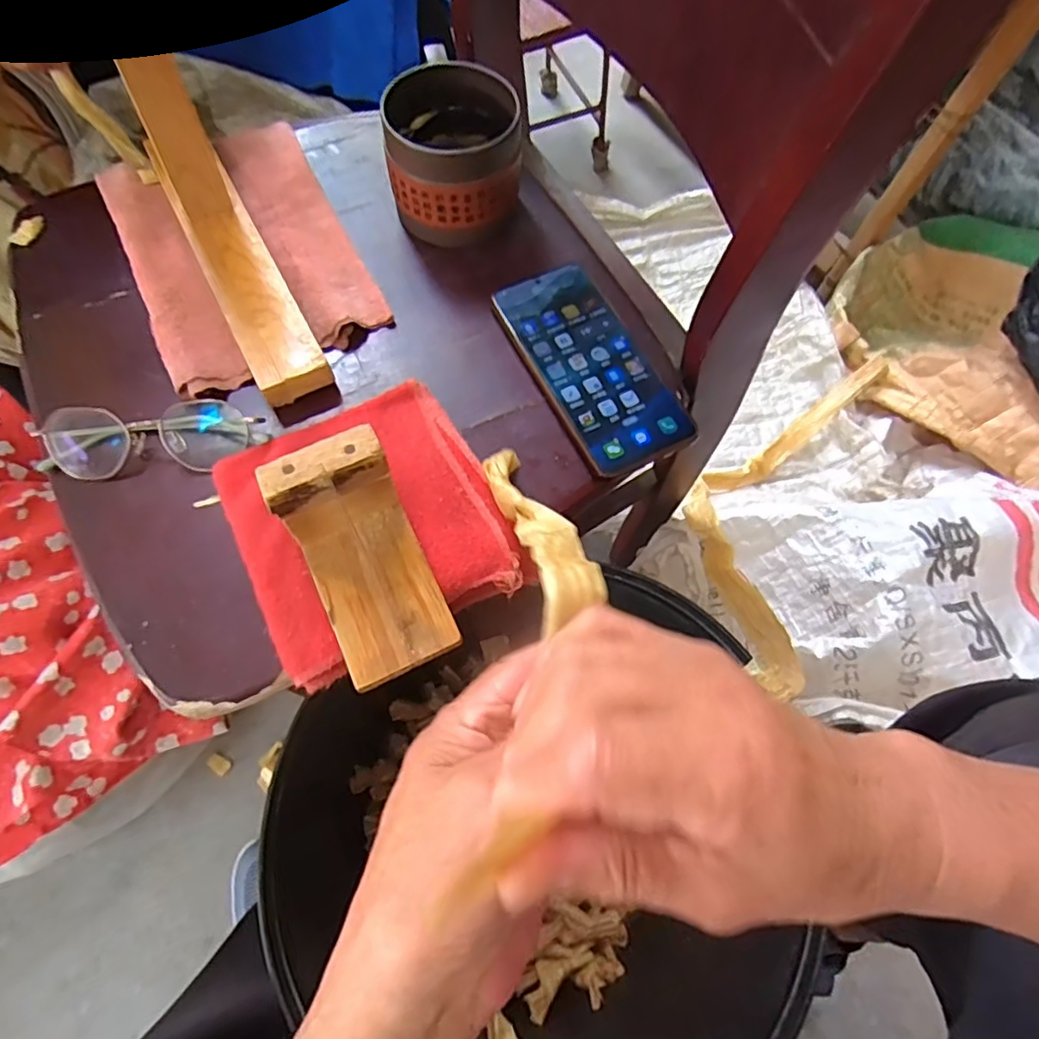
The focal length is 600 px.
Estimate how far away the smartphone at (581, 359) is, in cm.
41.3
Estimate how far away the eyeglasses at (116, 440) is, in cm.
37.6
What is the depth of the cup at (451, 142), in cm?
43.9
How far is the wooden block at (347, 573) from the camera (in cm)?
30.9
